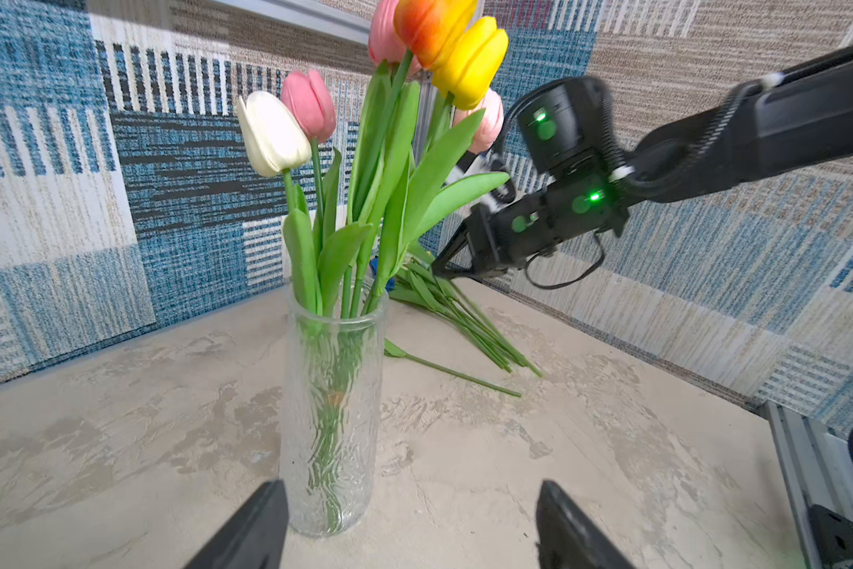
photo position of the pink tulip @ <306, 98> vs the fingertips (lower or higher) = Higher.
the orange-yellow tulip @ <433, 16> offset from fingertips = 1.4 cm to the right / 12.3 cm up / 14.2 cm forward.
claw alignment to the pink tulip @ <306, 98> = 5.8 cm to the left / 9.2 cm up.
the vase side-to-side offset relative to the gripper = 4.3 cm to the left.
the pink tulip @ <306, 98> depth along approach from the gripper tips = 18.0 cm.
